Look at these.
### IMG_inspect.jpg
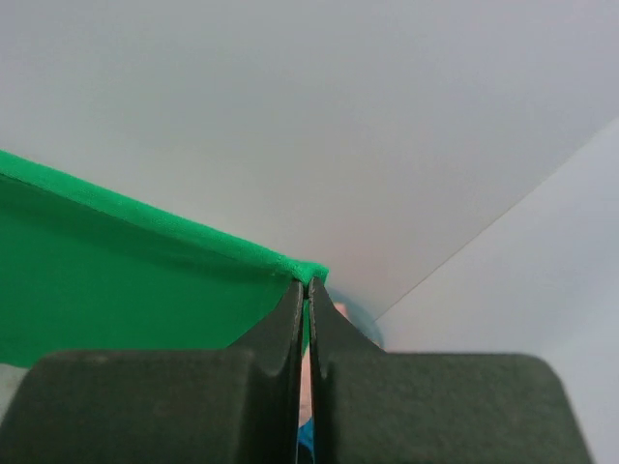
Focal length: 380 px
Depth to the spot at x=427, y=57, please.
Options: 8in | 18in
18in
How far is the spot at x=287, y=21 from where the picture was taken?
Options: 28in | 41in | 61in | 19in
19in
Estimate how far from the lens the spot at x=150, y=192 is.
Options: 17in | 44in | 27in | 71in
27in
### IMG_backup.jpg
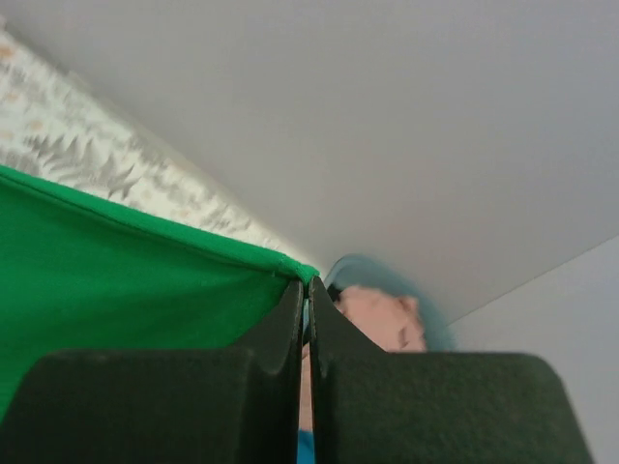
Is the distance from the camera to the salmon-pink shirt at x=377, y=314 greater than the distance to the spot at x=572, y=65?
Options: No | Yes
Yes
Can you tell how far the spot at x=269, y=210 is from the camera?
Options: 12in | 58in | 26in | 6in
26in
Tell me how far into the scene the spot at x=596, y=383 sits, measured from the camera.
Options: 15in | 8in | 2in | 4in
15in
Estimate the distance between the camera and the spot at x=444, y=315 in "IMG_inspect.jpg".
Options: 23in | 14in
23in
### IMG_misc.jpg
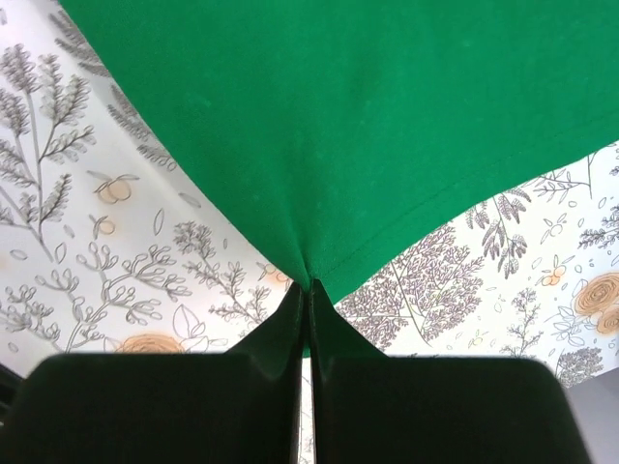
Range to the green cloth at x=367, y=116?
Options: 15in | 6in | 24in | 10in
6in
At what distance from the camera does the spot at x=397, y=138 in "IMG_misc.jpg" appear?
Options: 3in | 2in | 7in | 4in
7in
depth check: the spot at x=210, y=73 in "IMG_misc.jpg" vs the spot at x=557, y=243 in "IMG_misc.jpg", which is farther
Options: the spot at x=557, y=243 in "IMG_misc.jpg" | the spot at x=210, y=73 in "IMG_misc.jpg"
the spot at x=557, y=243 in "IMG_misc.jpg"
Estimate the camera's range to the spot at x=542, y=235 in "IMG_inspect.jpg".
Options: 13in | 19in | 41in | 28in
19in
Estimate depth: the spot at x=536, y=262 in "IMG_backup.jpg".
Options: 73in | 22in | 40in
22in
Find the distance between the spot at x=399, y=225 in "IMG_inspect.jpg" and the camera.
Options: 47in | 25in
25in
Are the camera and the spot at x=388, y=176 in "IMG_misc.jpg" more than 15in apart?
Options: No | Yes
No
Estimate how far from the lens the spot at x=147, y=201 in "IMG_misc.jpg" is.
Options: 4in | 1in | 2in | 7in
7in
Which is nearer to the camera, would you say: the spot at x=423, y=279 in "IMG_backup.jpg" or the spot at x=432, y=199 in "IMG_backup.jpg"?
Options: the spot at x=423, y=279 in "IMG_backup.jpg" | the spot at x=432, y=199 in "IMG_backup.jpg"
the spot at x=432, y=199 in "IMG_backup.jpg"
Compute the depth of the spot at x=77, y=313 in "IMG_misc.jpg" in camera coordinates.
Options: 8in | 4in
8in
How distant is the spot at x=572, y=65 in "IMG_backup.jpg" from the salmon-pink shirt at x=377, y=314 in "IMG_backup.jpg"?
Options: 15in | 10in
15in
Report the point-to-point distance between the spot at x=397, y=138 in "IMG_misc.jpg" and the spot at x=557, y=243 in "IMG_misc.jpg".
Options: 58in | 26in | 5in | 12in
5in
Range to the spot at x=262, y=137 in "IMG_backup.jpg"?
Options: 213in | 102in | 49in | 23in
23in
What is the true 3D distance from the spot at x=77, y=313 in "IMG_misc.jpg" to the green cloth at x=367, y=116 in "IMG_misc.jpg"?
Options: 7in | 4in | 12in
7in
